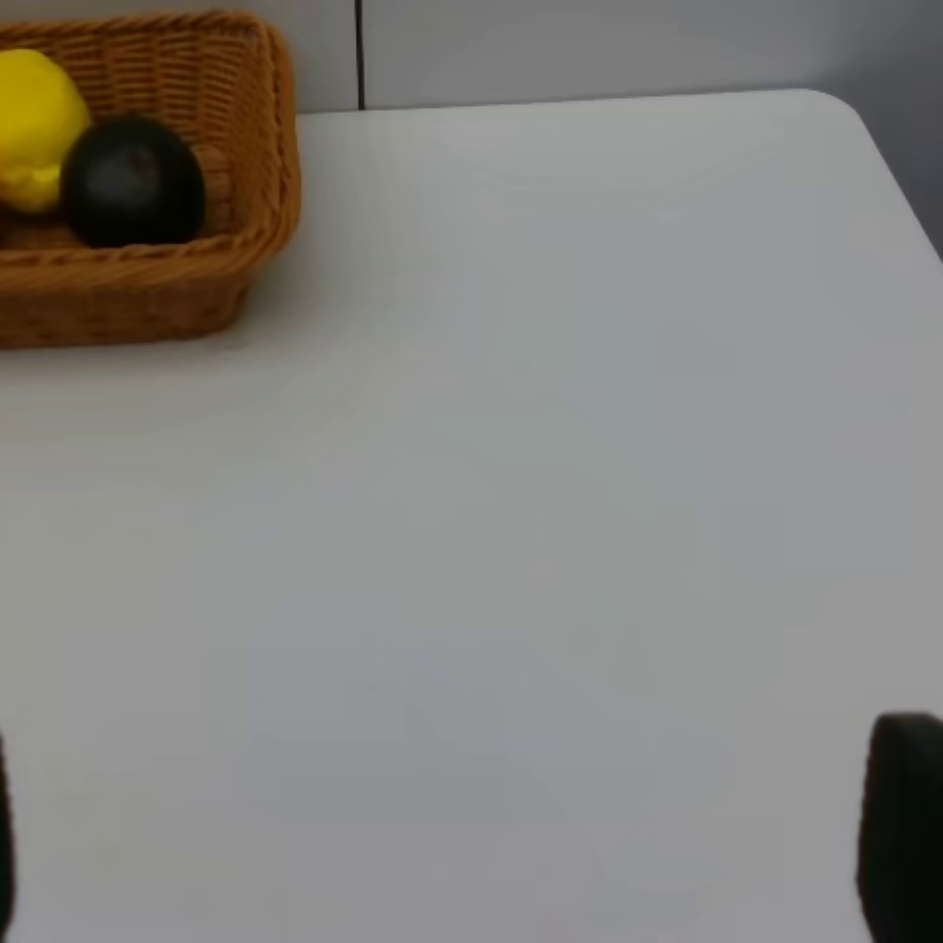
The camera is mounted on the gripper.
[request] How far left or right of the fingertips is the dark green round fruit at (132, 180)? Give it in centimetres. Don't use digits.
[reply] twelve centimetres left
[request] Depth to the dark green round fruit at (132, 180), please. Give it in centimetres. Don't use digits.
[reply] fifty-one centimetres
